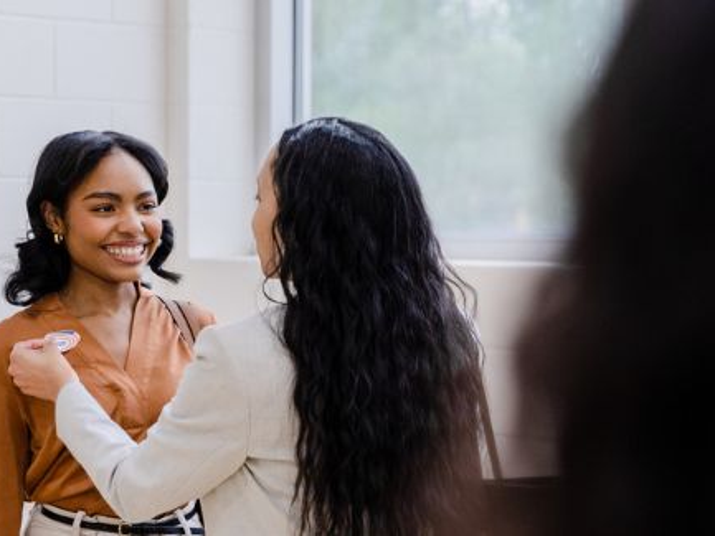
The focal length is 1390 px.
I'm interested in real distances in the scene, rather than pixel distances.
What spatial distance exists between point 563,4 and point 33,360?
1406 millimetres

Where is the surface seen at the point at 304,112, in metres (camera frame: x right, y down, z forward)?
(-0.14, -0.40, 3.57)

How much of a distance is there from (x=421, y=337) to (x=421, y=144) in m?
1.49

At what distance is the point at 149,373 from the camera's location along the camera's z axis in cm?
228

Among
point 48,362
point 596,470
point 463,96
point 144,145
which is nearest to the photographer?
point 596,470

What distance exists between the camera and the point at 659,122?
0.37m

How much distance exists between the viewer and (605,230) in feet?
1.25

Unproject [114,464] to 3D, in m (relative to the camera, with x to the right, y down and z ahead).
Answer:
(-0.33, 0.27, 1.86)

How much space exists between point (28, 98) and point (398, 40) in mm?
881

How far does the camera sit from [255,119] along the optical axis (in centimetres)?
359

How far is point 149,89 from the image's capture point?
3.49 m

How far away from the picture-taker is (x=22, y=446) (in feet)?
7.22

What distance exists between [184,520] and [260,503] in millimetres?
461

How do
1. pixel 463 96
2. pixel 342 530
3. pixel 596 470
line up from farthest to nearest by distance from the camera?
pixel 463 96 > pixel 342 530 > pixel 596 470

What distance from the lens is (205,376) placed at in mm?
1708

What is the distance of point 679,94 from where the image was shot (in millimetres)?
372

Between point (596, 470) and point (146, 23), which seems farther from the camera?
point (146, 23)

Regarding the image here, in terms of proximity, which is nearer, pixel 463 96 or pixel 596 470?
pixel 596 470

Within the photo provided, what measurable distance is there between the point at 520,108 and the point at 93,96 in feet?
3.51

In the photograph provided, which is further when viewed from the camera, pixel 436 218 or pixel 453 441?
pixel 436 218

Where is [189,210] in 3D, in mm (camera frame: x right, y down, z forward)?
(-423, -146, 3475)

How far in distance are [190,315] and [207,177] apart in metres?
1.11

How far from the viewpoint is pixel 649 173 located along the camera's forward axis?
1.23 ft
